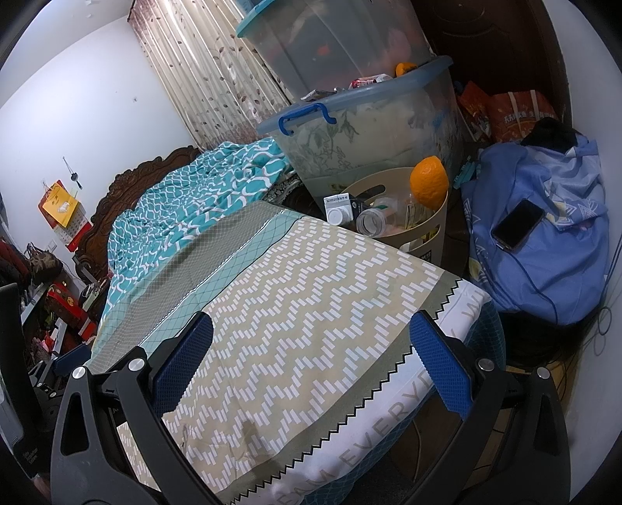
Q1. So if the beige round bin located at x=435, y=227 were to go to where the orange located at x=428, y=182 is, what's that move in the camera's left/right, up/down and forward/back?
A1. 0.2 centimeters to the left, 7.2 centimeters up, 0.7 centimeters forward

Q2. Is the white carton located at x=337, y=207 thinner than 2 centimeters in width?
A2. no

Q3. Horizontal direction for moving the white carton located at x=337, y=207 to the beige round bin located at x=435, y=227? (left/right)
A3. right

